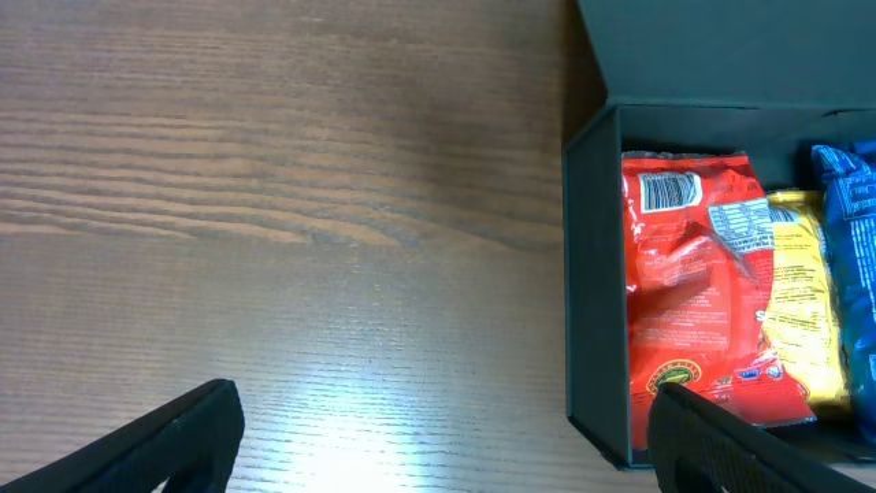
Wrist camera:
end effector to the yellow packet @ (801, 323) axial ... 14 centimeters
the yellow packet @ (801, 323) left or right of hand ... Right
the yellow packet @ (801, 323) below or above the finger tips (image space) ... Above
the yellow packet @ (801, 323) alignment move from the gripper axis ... Right: 21 centimeters, then down: 8 centimeters
